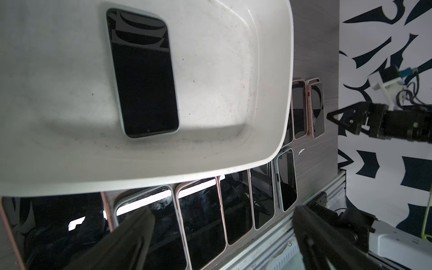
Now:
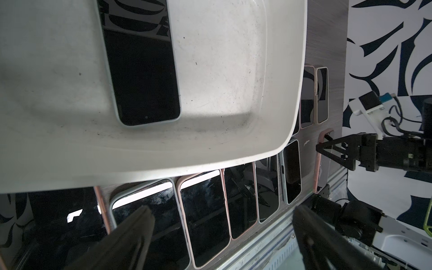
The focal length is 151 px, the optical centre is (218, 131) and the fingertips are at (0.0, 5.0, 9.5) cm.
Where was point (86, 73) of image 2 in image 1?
[98, 93]
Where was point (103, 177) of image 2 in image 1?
[110, 183]
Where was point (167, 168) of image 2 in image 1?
[167, 175]
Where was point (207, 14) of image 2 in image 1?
[203, 38]
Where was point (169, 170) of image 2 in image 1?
[168, 177]
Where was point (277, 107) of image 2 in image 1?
[269, 118]
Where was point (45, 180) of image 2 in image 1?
[59, 185]
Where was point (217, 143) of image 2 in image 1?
[213, 153]
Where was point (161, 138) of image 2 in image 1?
[161, 148]
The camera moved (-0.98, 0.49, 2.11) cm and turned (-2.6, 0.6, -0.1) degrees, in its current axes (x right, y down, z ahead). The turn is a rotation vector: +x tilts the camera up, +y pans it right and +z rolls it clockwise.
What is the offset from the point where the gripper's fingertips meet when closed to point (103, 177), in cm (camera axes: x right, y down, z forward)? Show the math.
Match in image 1: (110, 183)
Lens distortion: small
Without the rotation = (110, 183) rotated by (2.6, -0.6, 0.1) degrees = (109, 176)
Parallax in x = 109 − 103 = 6 px, too small to triangulate
Estimated depth ≈ 10.6 cm
Right of the camera = (x − centre x) × depth / focal length = (103 − 218) × 10.6 / 151 = -8.1 cm
Down from the camera = (y − centre y) × depth / focal length = (177 − 131) × 10.6 / 151 = 3.2 cm
Offset = (right, down, depth) − fingertips = (-8.1, 3.2, 10.6) − (0.0, 5.0, 9.5) = (-8.1, -1.8, 1.1) cm
Between the fingers? no
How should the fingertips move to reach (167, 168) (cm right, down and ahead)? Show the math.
Match in image 1: (167, 175)
Lens distortion: small
Without the rotation = (167, 175) rotated by (2.6, -0.6, 0.1) degrees = (166, 168)
Parallax in x = 166 − 167 = -1 px, too small to triangulate
Estimated depth ≈ 13.5 cm
Right of the camera ≈ -4.5 cm
Down from the camera ≈ 3.1 cm
Offset = (right, down, depth) − fingertips = (-4.5, 3.1, 13.5) − (0.0, 5.0, 9.5) = (-4.5, -1.9, 4.0) cm
Between the fingers? no
